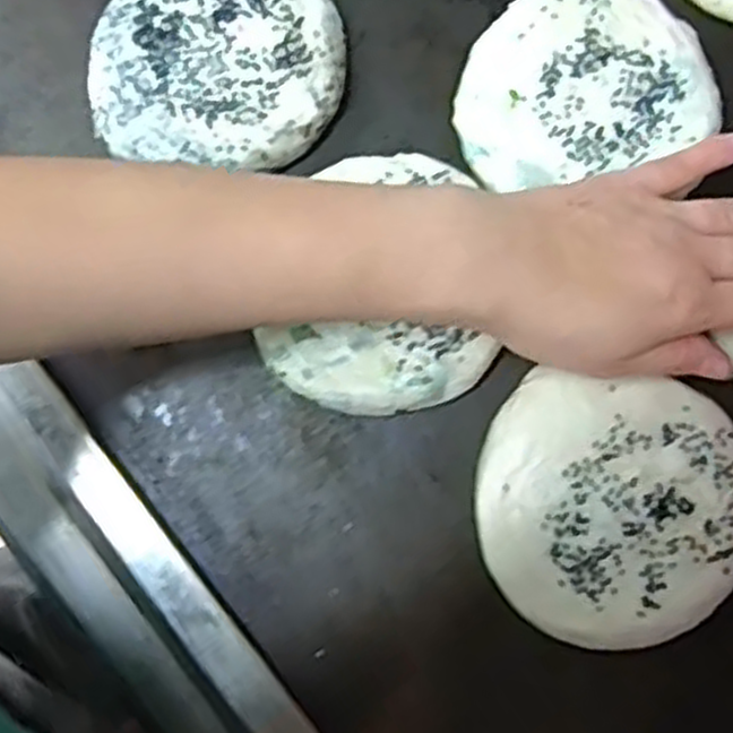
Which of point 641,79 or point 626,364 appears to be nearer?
point 626,364

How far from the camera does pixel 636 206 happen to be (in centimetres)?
36.2

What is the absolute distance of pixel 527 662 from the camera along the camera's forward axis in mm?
412

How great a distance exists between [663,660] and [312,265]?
23.7 cm

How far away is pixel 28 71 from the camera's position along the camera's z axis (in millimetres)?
449

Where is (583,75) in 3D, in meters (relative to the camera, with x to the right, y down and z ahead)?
(0.103, -0.138, 0.417)

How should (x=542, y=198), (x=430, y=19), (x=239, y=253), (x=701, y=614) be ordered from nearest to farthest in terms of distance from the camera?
(x=239, y=253)
(x=542, y=198)
(x=701, y=614)
(x=430, y=19)

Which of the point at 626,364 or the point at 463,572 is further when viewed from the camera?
the point at 463,572

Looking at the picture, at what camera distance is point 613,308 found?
0.345m

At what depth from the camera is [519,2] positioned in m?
0.426

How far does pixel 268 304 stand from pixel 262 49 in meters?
0.165

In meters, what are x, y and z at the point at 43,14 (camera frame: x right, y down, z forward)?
(-0.166, -0.181, 0.452)

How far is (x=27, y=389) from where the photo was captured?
1.390 ft

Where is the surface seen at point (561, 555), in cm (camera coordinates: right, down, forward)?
(8.5, 8.2, 40.1)

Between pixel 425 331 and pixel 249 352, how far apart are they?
86 mm

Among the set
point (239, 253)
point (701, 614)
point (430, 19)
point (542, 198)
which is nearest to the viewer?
point (239, 253)

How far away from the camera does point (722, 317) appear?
1.195 ft

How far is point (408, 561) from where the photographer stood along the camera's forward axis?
419 mm

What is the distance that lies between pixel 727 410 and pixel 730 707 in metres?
0.126

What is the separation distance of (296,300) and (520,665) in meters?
0.203

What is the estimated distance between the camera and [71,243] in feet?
0.963

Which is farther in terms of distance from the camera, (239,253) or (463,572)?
(463,572)

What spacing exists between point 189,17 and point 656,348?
26.6 centimetres
